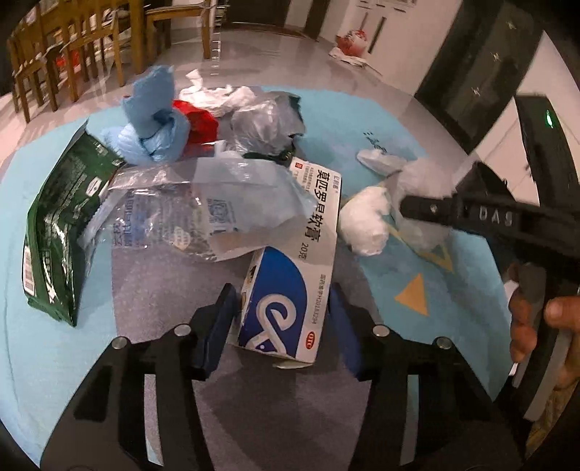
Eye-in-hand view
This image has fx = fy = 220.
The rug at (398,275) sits 156 mm from the camera.
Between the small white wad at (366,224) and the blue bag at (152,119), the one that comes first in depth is the blue bag.
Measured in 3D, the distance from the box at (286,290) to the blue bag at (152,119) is 123 mm.
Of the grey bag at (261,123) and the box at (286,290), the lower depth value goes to the box.
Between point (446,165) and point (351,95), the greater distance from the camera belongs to point (446,165).
